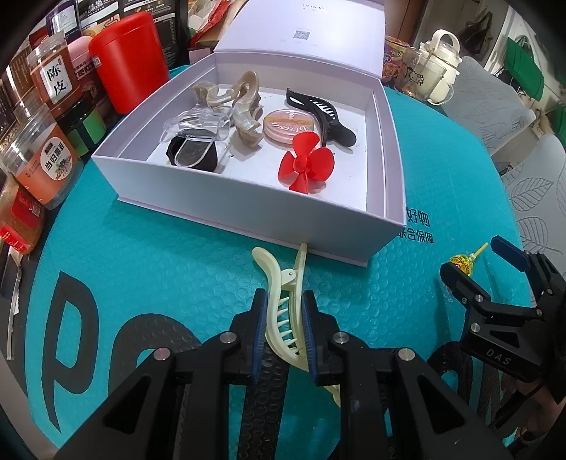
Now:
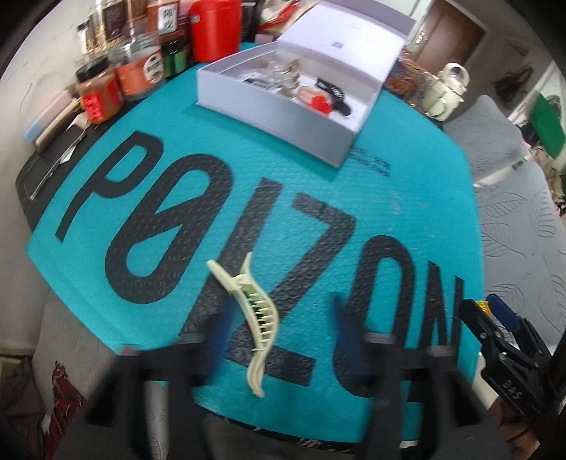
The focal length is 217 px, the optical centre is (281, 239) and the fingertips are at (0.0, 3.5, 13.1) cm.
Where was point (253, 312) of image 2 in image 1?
out of view
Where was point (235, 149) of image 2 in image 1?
[190, 295]
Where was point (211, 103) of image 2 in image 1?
[134, 198]
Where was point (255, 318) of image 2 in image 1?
out of view
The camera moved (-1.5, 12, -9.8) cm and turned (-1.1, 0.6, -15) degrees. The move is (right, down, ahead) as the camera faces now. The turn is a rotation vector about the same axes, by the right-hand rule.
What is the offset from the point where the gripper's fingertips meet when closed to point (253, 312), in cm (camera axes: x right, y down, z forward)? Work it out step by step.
Match in image 1: out of view, so can't triangulate
Depth by eye: about 15.9 cm
Right of the camera: about -2.1 cm
Down from the camera: about 5.6 cm
Offset = (right, down, depth) - fingertips = (-2.1, 5.6, 15.9) - (0.0, 3.5, 13.1) = (-2.1, 2.1, 2.8) cm
If I closed now, would that point be between the fingertips? no
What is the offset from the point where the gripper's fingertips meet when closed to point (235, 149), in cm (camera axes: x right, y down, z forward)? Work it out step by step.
Match in image 1: (190, 295)
Lens distortion: too large to triangulate
Depth by eye: about 23.1 cm
Right of the camera: about -5.4 cm
Down from the camera: about -10.3 cm
Offset = (right, down, depth) - fingertips = (-5.4, -10.3, 23.1) - (0.0, 3.5, 13.1) = (-5.4, -13.8, 10.0) cm
If I closed now, would that point be between the fingertips? no
